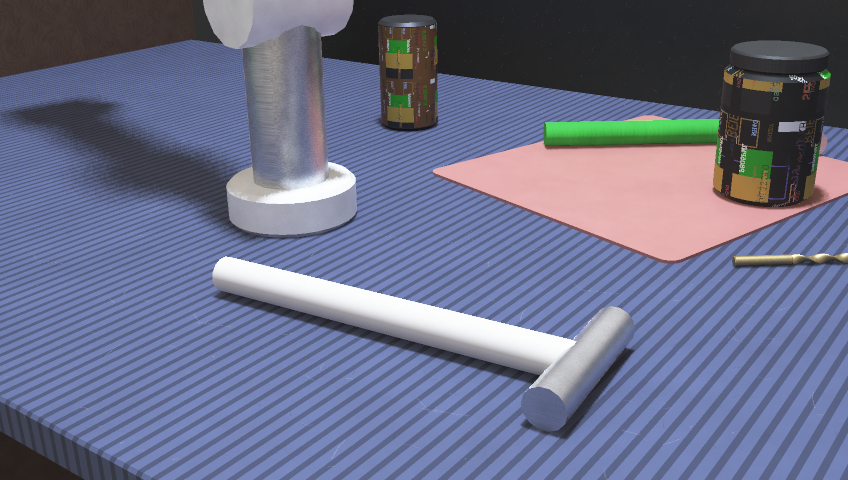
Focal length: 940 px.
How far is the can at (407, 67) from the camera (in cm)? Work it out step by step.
Real size ~ 12.7 cm
Opposite edges: (407, 15), (409, 130)
Apparent size = sqrt((409 - 407)**2 + (130 - 15)**2) = 115 px
Distance from the camera = focal length * real size / apparent size = 940 * 12.7 / 115 = 103.8 cm
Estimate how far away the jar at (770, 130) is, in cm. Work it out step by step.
Real size ~ 14.2 cm
Opposite edges: (763, 206), (780, 41)
Apparent size = sqrt((780 - 763)**2 + (206 - 41)**2) = 166 px
Distance from the camera = focal length * real size / apparent size = 940 * 14.2 / 166 = 80.4 cm
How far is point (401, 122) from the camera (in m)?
1.06
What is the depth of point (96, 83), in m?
1.33
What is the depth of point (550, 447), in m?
0.49
